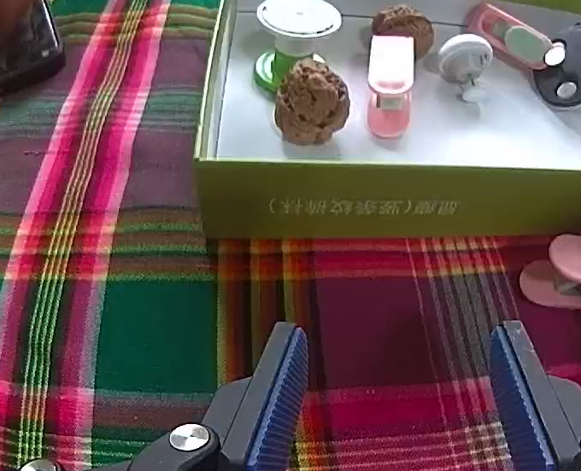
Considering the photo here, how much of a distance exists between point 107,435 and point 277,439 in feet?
0.215

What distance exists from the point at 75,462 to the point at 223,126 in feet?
0.430

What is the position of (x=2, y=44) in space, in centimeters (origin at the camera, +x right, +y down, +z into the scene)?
(-14.8, -8.9, 22.3)

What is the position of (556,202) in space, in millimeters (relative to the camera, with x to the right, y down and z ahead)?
(88, -10, 160)

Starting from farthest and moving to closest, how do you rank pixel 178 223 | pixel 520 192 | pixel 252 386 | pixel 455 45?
pixel 455 45 > pixel 178 223 > pixel 520 192 > pixel 252 386

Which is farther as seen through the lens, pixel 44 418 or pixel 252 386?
pixel 44 418

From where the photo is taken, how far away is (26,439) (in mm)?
130

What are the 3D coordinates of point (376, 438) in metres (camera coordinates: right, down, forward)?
(0.022, 0.056, 0.135)

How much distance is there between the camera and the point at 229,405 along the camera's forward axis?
0.093 m

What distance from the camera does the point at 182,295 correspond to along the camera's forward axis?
6.31 inches

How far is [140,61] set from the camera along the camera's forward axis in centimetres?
23.0

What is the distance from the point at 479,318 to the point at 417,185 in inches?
1.87

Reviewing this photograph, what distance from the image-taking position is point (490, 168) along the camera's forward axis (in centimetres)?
14.6

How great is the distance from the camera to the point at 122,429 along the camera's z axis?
0.135 m

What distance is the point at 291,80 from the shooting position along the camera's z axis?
18.1cm

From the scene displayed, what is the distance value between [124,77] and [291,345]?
16.4 cm

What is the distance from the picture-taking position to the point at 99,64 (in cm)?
22.9

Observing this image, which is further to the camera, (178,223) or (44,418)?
(178,223)

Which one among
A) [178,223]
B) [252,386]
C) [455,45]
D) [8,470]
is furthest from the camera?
[455,45]

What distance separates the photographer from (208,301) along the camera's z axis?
6.26 inches

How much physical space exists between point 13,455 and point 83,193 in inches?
3.73

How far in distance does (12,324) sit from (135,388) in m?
0.048

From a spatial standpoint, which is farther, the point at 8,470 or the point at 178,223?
the point at 178,223
